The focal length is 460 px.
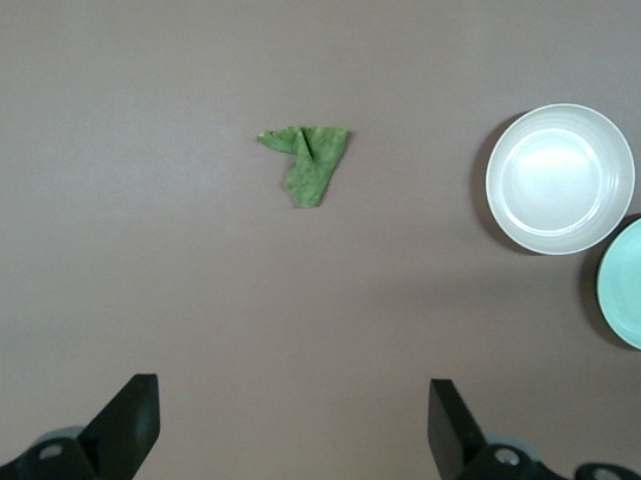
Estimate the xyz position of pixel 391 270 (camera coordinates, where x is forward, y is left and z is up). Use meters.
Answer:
(0.631, -0.097, -0.042)

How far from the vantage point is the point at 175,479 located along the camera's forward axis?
66.1 cm

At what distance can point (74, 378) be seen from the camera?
2.118 feet

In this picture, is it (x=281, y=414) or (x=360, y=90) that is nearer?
(x=360, y=90)

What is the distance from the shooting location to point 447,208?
622mm

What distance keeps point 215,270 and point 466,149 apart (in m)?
0.378

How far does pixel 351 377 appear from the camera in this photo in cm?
64.7

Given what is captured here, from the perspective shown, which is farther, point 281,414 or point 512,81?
point 281,414

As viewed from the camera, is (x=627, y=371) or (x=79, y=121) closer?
(x=79, y=121)

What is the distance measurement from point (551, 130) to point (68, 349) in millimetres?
726

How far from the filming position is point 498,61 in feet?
1.972

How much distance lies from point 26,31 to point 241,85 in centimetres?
29.0

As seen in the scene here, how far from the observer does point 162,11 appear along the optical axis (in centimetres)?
59.2

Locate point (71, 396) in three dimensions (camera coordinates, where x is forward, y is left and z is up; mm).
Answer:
(648, 349, -219)

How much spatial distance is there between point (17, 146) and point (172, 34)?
0.257 m

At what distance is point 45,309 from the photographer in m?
0.635

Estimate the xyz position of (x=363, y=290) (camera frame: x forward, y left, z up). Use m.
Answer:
(0.634, -0.059, -0.070)

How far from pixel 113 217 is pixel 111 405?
546 mm

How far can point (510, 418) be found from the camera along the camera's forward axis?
2.146 ft

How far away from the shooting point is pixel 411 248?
628mm

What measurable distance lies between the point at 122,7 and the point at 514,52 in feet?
1.712
